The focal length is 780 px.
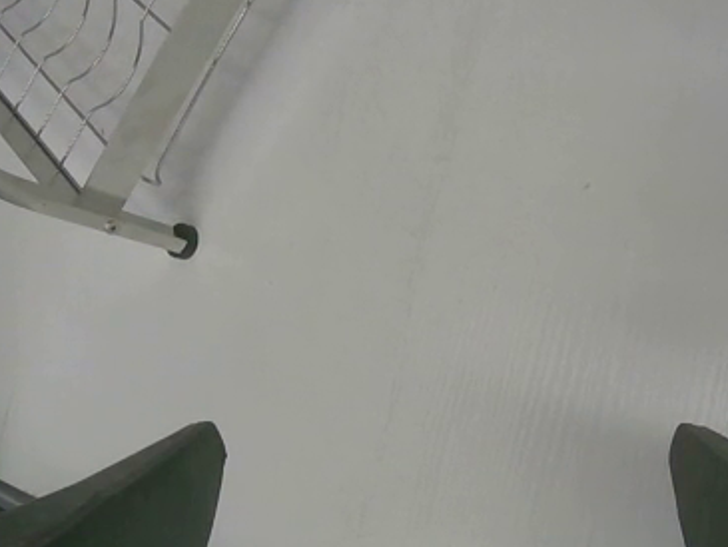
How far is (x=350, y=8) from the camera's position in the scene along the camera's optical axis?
0.482m

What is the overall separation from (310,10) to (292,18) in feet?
0.047

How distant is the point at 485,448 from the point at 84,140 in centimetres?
34.5

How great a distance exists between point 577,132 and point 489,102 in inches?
2.14

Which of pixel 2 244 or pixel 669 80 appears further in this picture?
pixel 2 244

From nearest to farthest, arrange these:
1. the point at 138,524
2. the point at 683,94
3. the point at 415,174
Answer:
the point at 138,524
the point at 683,94
the point at 415,174

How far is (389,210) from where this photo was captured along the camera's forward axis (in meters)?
0.436

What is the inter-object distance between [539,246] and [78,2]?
0.383 meters

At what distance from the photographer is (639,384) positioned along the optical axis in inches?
13.20

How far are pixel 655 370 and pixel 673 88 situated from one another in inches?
5.11

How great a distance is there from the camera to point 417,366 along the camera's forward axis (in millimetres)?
407

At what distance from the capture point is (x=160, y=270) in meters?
0.541

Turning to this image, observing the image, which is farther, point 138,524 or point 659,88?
point 659,88

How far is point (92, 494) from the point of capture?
10.6 centimetres

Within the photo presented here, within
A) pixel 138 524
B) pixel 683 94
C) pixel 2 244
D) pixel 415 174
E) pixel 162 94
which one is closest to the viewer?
pixel 138 524

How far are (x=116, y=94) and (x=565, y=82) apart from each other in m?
0.295

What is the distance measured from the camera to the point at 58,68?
57.5 centimetres

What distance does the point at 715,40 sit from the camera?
1.134 feet

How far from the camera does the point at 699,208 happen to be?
0.335 metres

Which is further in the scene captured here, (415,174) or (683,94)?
(415,174)

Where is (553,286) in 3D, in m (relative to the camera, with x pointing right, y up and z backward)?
(0.091, -0.006, -0.369)

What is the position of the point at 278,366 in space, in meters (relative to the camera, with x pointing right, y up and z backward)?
(-0.050, -0.055, -0.465)

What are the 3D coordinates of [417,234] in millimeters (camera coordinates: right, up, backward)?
(30, 20, -422)
